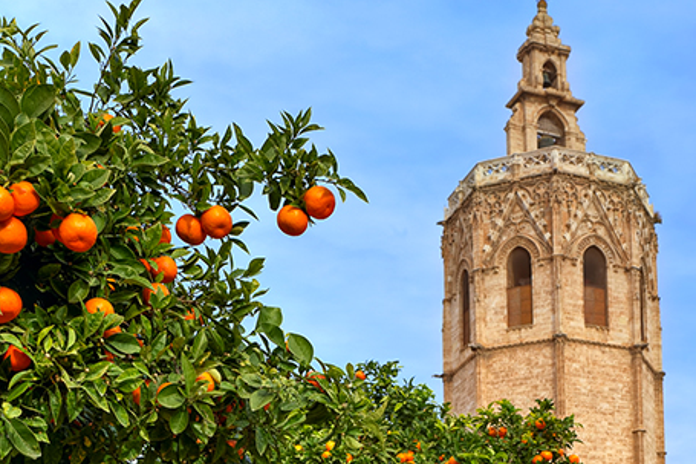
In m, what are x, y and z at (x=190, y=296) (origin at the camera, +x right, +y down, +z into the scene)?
(-0.79, 0.32, 5.68)

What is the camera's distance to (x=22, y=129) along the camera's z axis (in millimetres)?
4557

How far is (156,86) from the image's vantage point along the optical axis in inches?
238

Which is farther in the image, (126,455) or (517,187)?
(517,187)

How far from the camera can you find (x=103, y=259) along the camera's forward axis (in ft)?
16.2

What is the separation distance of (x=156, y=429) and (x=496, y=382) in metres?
45.4

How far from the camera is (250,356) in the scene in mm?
5426

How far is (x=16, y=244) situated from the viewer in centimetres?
453

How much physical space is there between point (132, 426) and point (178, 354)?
1.25 feet

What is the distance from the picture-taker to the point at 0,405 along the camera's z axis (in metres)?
4.51

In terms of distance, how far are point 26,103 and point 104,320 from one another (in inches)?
37.2

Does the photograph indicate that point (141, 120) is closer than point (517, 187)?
Yes

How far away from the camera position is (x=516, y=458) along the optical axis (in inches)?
700

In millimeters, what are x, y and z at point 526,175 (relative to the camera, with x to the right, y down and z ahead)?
(8108, -2564, 51294)

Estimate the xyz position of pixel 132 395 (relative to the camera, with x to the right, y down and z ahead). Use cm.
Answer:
(-91, 69, 483)

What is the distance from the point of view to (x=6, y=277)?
4881 millimetres

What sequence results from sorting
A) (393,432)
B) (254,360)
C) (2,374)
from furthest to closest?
1. (393,432)
2. (254,360)
3. (2,374)

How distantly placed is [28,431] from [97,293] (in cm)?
79

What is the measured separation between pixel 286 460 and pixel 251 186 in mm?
8983

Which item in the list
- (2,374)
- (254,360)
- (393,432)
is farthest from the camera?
(393,432)

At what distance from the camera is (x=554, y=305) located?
49076mm

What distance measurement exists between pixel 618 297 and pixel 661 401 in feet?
18.9

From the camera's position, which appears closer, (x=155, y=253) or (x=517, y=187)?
(x=155, y=253)
